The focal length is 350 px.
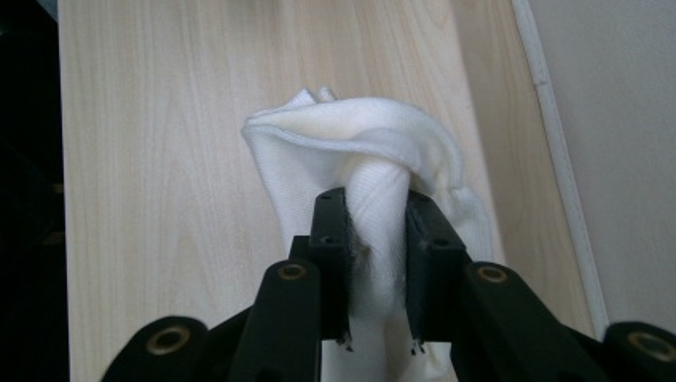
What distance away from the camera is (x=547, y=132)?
0.189m

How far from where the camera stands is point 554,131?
7.32 inches

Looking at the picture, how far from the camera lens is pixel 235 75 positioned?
20.9 centimetres

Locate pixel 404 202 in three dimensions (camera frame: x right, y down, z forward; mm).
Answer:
(17, 3, 91)

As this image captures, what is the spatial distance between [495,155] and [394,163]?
0.410ft

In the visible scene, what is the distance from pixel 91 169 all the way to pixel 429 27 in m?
0.219

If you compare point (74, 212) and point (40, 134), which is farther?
point (40, 134)

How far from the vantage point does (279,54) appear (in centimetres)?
21.0

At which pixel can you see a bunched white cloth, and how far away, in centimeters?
(359, 150), 9.0 centimeters

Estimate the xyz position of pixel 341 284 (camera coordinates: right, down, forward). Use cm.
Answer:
(0.1, 2.0, 7.4)

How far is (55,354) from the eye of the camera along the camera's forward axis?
27.8cm

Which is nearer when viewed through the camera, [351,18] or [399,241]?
[399,241]

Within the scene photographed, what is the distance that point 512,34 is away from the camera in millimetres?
203

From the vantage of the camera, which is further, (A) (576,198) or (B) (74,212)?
(B) (74,212)

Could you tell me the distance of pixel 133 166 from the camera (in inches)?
8.00

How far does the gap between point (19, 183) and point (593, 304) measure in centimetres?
40.2

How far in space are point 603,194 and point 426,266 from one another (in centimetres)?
13.8

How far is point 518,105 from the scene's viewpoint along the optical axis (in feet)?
0.640
